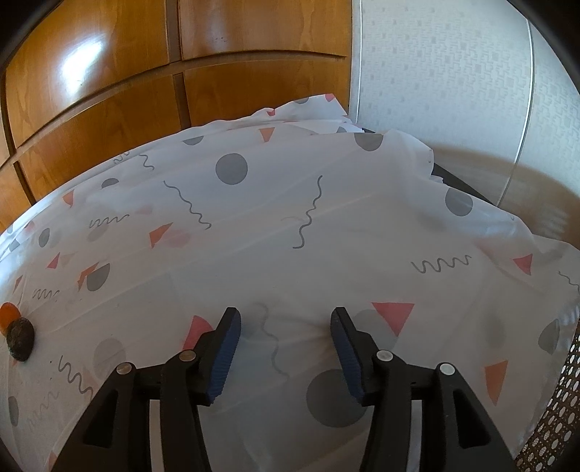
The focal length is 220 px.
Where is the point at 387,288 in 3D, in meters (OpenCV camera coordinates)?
(0.066, 0.023, 0.133)

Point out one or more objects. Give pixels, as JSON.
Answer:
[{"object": "dark fruit", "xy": [21, 340]}, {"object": "orange fruit", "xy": [9, 314]}, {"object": "perforated panel", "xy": [558, 410]}]

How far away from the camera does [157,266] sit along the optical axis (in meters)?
0.150

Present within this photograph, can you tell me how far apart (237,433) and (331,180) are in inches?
8.00

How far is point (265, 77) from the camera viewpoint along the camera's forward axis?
0.336 metres

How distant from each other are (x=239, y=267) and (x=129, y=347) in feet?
0.303

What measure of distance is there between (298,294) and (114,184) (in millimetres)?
276

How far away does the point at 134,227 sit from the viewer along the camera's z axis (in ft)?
0.615

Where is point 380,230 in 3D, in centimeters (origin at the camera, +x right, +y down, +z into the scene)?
(7.8, -1.8, 16.9)

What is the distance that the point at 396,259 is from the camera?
0.489 feet

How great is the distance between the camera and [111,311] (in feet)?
0.396

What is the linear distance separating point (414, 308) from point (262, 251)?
11.1 cm

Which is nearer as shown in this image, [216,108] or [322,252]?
[322,252]

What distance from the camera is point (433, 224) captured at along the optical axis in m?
0.175

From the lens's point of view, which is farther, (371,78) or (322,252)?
(371,78)

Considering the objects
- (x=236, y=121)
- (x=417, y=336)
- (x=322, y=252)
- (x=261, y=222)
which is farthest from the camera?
(x=236, y=121)

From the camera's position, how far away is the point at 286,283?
13.9 centimetres

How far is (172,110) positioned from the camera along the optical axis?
306mm
